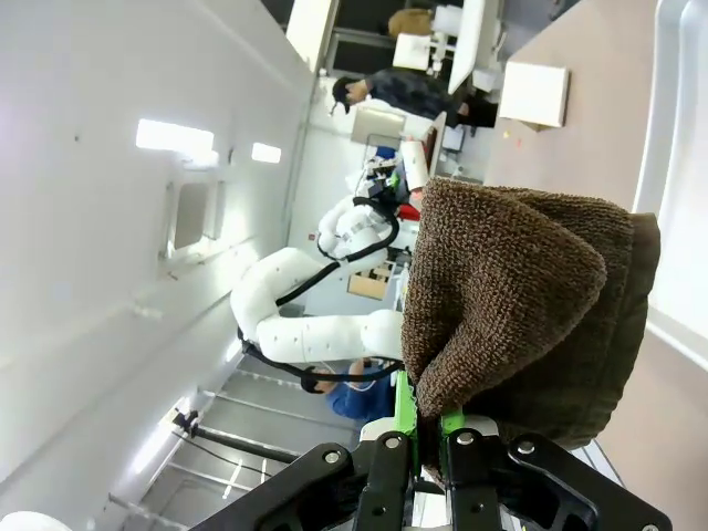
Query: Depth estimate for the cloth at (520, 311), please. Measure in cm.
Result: 9
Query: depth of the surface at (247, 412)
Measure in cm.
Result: 411
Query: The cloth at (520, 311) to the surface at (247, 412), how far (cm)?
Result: 442
